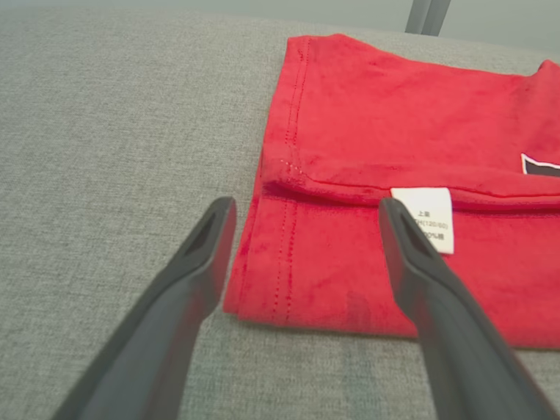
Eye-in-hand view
point <539, 0> distance from lens - 514 millimeters
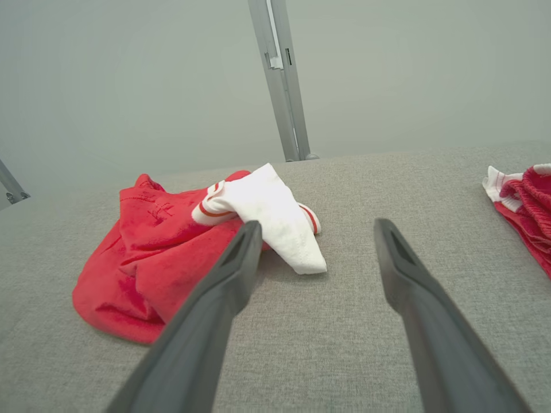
point <265, 322> distance from lens - 211 millimeters
